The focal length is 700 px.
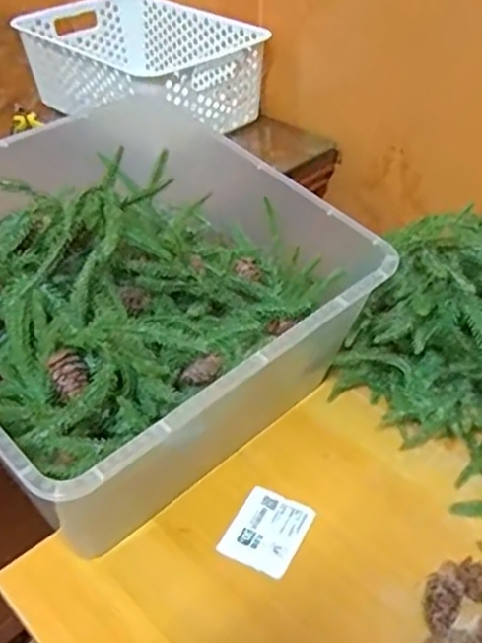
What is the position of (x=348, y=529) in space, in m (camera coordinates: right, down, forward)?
(0.075, 0.143, 0.486)

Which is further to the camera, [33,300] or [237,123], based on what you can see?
[237,123]

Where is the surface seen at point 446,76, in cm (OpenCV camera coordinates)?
(22.1, -26.4, 73.9)

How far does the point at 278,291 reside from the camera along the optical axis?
58.3 centimetres

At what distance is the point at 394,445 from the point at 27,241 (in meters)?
0.32

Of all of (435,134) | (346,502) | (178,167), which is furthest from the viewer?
(435,134)

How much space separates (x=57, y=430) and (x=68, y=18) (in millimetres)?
806

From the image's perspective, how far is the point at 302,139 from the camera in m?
0.91

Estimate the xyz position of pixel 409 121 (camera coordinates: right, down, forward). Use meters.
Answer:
(0.197, -0.233, 0.804)

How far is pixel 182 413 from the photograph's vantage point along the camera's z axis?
392mm

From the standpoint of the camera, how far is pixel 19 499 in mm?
761

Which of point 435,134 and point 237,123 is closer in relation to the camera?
point 435,134

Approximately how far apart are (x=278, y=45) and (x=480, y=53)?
0.989ft

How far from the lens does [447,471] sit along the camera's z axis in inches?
20.51

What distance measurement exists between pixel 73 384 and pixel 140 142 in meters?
0.28

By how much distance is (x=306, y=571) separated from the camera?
18.29 inches

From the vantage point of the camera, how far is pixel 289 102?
947 millimetres

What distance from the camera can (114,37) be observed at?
107.2 centimetres

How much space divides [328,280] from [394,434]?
0.432 feet

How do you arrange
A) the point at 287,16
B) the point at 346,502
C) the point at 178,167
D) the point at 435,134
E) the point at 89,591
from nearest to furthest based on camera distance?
the point at 89,591 < the point at 346,502 < the point at 178,167 < the point at 435,134 < the point at 287,16

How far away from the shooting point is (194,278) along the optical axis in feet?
1.71

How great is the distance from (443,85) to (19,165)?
455 mm
